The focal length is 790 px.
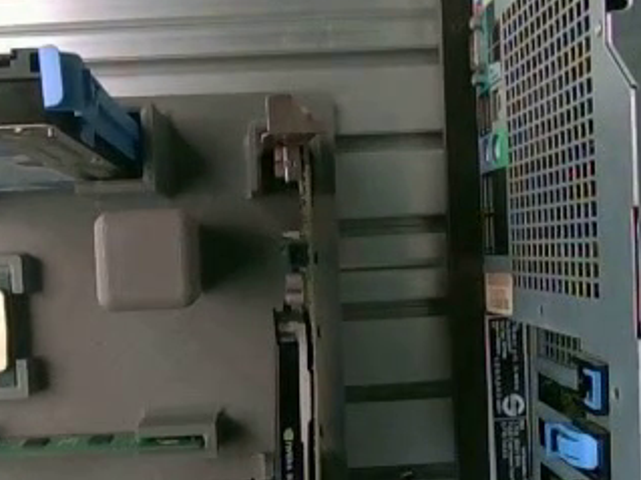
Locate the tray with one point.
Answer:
[89,191]

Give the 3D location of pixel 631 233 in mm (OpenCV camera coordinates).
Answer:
(83, -1, 214)

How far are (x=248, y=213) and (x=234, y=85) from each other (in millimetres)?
61

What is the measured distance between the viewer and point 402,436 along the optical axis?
37.4 centimetres

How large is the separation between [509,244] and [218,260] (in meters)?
0.131

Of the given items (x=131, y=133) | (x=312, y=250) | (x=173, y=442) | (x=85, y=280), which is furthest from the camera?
(x=85, y=280)

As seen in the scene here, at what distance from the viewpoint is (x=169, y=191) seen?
0.365m

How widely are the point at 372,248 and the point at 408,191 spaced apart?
0.032m

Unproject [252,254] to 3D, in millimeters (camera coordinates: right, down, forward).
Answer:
(-32, 7, 368)

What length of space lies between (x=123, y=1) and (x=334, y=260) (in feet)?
0.512

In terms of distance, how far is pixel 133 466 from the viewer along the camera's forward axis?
360 millimetres

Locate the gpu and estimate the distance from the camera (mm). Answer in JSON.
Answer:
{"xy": [296, 394], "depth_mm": 292}

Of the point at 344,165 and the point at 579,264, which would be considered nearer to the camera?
the point at 579,264

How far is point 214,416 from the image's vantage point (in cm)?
35.5

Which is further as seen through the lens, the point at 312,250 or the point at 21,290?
the point at 21,290

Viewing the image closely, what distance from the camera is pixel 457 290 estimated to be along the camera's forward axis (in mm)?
363

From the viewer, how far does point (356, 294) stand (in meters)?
0.375

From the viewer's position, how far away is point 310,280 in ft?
0.964

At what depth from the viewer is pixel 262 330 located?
1.204 feet
